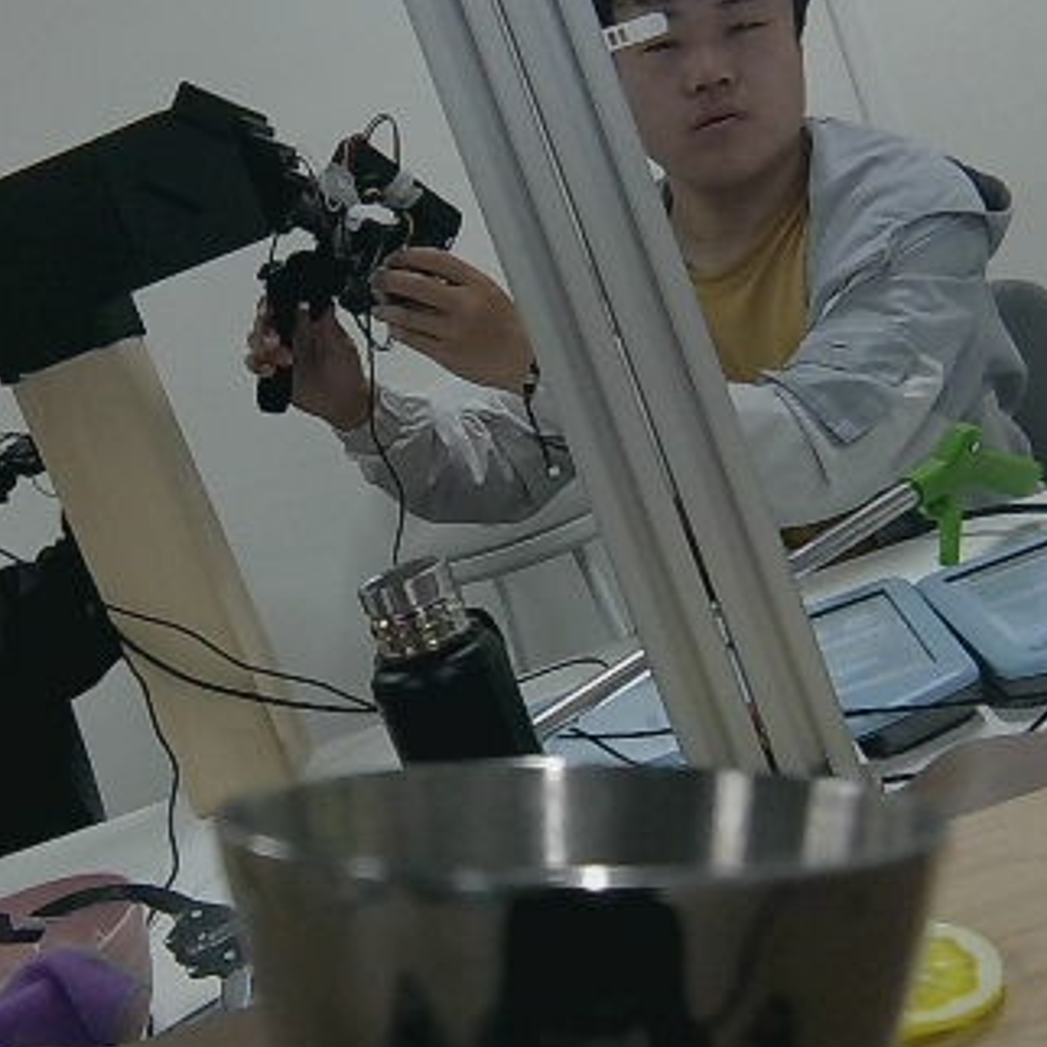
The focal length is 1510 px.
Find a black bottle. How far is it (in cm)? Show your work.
Location: (450, 697)
Opposite edges: (376, 690), (502, 646)
Size in pixels = sqrt((502 - 376)**2 + (690 - 646)**2) = 133 px
Actual size ~ 6.6 cm
Distance = focal length * actual size / size in pixels = 1510 * 6.6 / 133 = 74.9 cm
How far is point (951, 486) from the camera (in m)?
1.101
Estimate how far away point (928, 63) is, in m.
2.338
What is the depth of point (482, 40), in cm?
53.2
